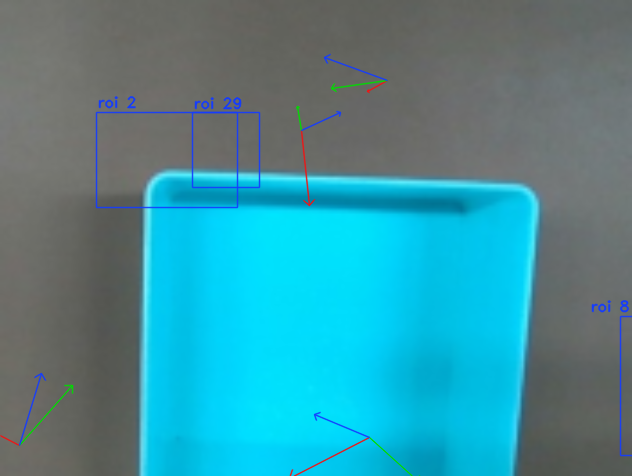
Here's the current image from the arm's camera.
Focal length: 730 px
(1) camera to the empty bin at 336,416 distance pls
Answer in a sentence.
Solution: Relative to the camera, the empty bin at 336,416 sits at a depth of 0.564 meters.
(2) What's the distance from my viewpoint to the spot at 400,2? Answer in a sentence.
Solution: From where the picture was taken, the spot at 400,2 is about 0.558 meters away.
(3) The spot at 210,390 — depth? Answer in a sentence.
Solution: From the lens, the spot at 210,390 is about 0.549 meters away.
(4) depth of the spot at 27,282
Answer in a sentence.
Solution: Seen from the camera, the spot at 27,282 lies at a depth of 0.527 meters.
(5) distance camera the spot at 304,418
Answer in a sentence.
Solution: The distance from the camera to the spot at 304,418 is 0.561 meters.
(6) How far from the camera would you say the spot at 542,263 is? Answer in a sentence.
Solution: From the look of it, the spot at 542,263 is 0.584 meters from the camera.
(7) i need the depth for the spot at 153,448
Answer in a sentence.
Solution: The spot at 153,448 lies at roughly 0.484 meters from the camera.
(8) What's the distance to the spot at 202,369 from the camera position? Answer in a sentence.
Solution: Along the camera's viewing axis, the spot at 202,369 is 0.548 meters out.
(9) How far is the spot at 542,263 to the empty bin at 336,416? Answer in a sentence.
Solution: The 3D distance between the spot at 542,263 and the empty bin at 336,416 comes to 0.195 meters.
